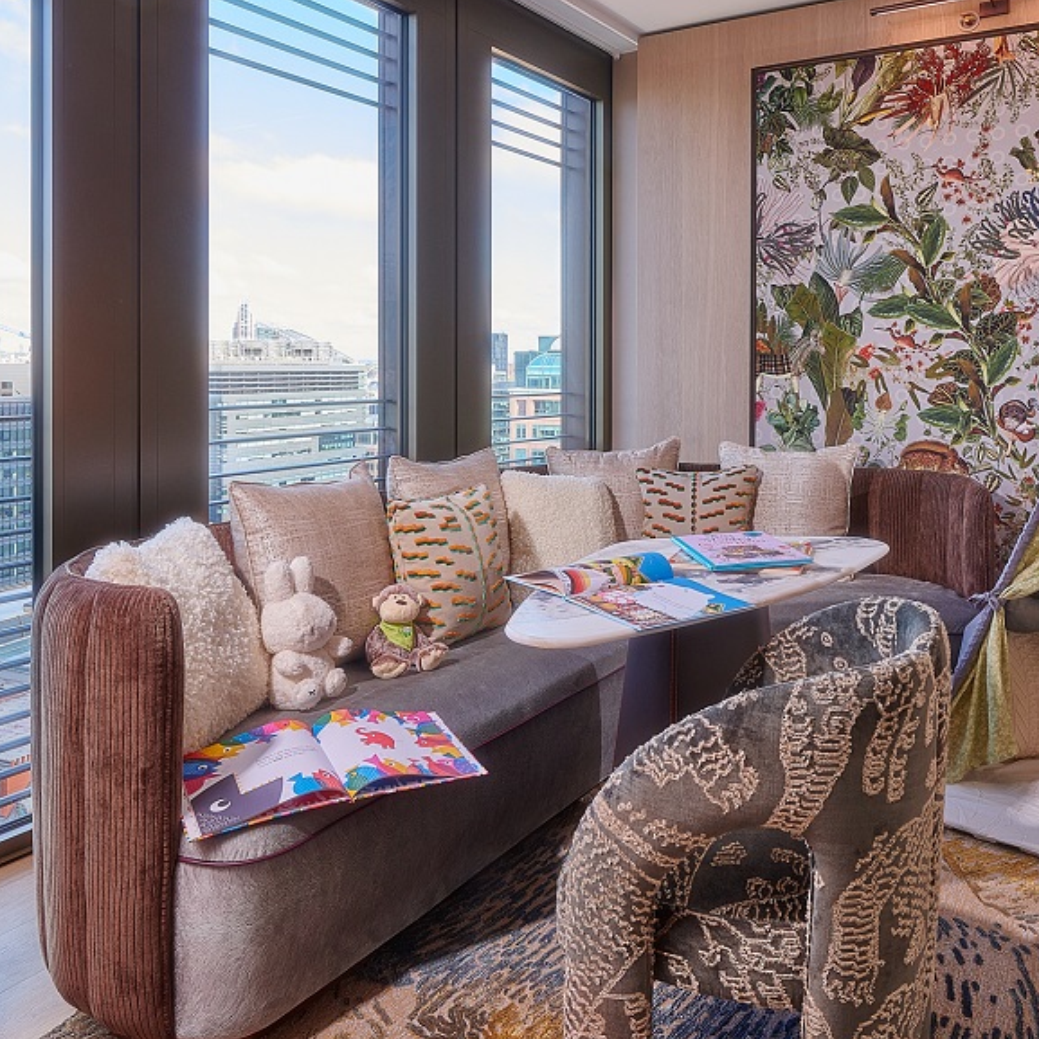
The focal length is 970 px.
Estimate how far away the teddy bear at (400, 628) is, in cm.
239.5
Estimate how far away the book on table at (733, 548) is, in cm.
241.2
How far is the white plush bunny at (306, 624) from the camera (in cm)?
214.8
